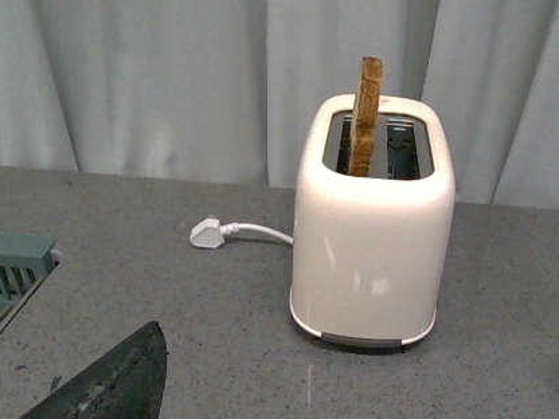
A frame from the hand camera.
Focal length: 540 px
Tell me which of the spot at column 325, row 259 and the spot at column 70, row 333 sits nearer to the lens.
The spot at column 325, row 259

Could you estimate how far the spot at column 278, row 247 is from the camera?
About 61.3 cm

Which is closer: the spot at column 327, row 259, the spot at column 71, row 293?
The spot at column 327, row 259

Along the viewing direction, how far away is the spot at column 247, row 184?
About 75.9 cm

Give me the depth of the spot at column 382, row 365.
About 45.8 cm

